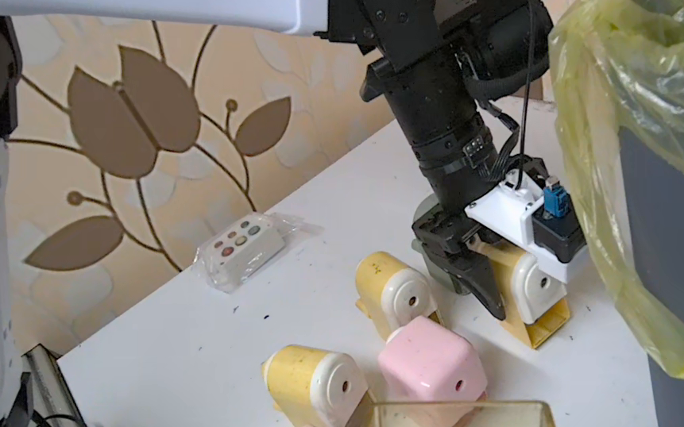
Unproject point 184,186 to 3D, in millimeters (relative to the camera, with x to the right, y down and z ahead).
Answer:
(-213, -30, 841)

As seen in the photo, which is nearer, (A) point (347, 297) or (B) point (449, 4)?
(B) point (449, 4)

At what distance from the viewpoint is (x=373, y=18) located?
341 mm

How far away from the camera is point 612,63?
161mm

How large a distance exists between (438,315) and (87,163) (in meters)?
0.51

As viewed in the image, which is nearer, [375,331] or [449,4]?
[449,4]

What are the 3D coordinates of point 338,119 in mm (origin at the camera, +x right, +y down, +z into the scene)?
(5, -142, 939)

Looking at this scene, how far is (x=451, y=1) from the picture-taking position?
0.36m

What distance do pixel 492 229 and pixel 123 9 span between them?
268 mm

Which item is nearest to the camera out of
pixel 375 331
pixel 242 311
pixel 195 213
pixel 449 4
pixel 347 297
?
pixel 449 4

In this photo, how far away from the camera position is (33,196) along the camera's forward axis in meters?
0.76

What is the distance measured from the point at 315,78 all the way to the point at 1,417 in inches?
24.23

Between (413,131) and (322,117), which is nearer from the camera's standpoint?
(413,131)

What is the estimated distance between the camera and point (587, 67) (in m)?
0.18

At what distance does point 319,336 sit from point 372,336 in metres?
0.06

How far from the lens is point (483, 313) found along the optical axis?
0.49 m

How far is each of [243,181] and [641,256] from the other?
28.83 inches

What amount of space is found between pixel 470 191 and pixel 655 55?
0.834ft

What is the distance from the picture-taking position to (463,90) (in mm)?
370

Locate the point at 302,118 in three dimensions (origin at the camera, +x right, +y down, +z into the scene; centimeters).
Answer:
(-5.2, -13.5, 90.8)

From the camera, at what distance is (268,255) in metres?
0.73

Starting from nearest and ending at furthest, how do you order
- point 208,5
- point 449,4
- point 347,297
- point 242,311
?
point 208,5
point 449,4
point 347,297
point 242,311

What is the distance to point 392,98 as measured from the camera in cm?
37.6
